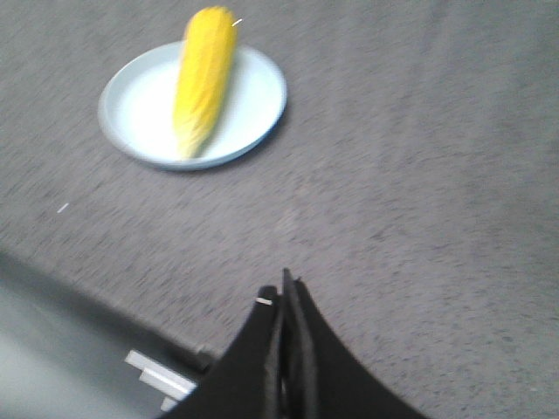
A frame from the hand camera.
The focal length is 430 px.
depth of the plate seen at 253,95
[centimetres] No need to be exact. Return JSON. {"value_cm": 46}
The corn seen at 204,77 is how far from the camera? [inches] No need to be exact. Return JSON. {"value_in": 16}
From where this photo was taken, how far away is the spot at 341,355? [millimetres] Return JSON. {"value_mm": 79}
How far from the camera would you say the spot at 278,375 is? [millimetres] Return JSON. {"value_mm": 74}
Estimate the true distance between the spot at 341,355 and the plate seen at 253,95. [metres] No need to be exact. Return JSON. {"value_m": 0.41}
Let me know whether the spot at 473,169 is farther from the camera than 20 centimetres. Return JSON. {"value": true}
